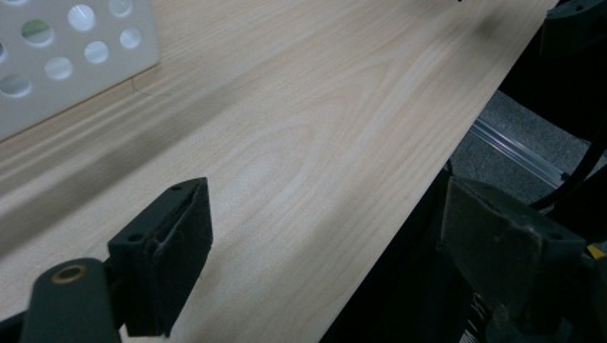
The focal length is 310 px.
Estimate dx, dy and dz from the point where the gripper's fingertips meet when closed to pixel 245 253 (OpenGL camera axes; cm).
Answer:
(-3.2, -2.4, -0.4)

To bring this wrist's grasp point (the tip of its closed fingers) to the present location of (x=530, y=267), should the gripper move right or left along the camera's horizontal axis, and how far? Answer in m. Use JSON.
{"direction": "right", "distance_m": 0.035}

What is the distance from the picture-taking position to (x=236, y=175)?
0.134 m

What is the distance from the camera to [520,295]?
6.3cm

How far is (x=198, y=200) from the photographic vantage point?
0.085 meters

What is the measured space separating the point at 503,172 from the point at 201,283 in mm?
1142

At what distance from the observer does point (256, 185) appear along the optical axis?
5.25 inches

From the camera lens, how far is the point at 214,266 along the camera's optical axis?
0.370 feet

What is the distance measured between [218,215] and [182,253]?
0.049m

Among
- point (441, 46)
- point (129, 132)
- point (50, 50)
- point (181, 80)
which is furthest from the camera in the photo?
point (441, 46)

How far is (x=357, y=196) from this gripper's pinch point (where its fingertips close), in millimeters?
31

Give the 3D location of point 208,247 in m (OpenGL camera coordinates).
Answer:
(-0.028, -0.023, -0.093)

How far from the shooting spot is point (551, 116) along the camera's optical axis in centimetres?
105.1

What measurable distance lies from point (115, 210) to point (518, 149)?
1260mm

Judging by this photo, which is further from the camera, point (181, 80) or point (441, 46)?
point (441, 46)

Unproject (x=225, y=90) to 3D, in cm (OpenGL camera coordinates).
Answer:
(-4.0, 4.1, -15.7)

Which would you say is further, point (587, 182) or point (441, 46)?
point (587, 182)

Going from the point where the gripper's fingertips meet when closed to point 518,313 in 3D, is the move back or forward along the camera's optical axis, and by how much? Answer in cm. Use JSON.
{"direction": "back", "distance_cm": 5.0}

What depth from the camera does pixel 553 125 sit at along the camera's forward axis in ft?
3.847

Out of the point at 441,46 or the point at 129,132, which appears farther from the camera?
the point at 441,46

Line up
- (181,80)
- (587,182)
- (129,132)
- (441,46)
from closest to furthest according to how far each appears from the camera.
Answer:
(129,132) → (181,80) → (441,46) → (587,182)

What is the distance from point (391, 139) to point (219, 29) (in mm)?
117

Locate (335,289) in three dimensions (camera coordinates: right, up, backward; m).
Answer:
(0.012, -0.045, -0.118)

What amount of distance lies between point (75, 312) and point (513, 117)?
1.387 meters

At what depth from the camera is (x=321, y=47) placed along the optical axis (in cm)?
19.0

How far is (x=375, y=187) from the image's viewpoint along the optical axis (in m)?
0.145

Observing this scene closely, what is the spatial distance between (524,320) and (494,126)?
4.054 ft
